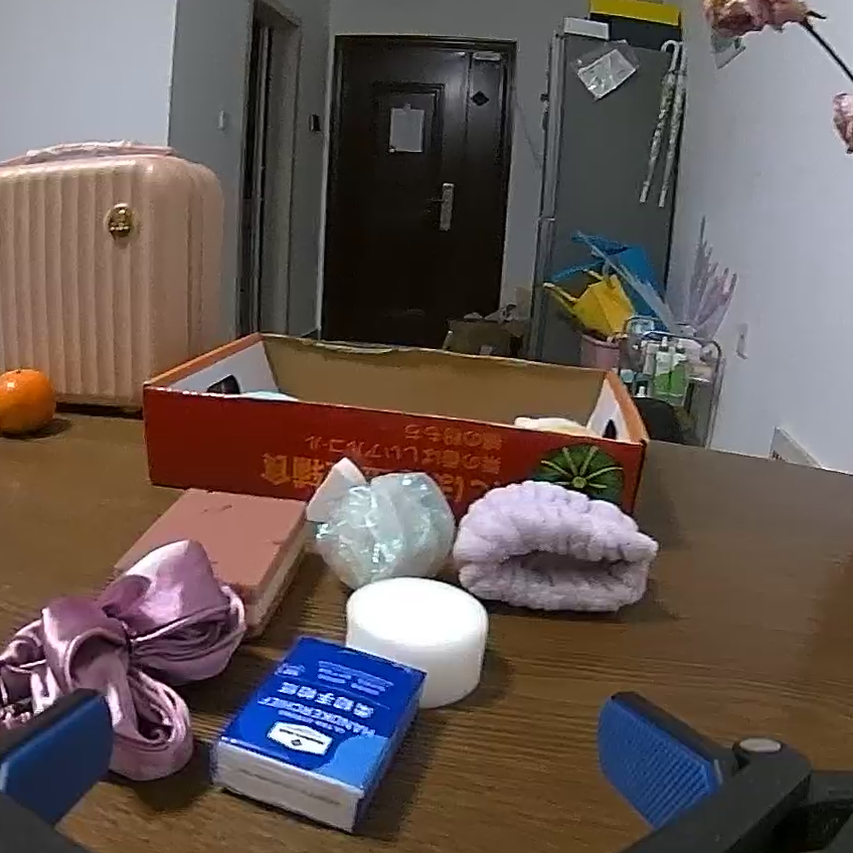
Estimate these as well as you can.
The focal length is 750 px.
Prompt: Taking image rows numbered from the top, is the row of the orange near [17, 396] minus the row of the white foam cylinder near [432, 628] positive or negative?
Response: negative

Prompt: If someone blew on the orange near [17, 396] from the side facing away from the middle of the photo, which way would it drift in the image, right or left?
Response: right

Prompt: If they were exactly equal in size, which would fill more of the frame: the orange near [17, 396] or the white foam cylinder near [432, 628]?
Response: the white foam cylinder

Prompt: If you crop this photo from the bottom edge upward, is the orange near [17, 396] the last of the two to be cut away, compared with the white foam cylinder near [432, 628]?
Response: yes

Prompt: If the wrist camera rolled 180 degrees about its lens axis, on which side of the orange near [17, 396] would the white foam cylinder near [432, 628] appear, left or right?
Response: left

